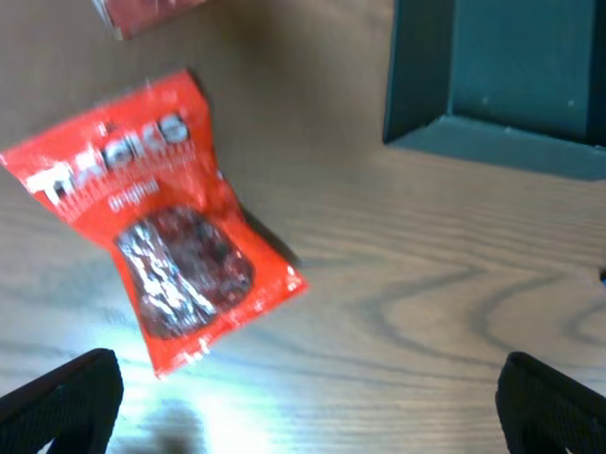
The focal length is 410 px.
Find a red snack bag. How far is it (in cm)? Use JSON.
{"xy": [119, 169], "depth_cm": 23.1}
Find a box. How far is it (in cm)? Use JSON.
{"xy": [537, 82], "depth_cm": 35.2}
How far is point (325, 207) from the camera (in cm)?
30.3
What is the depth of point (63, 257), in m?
0.258
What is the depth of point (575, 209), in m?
0.364
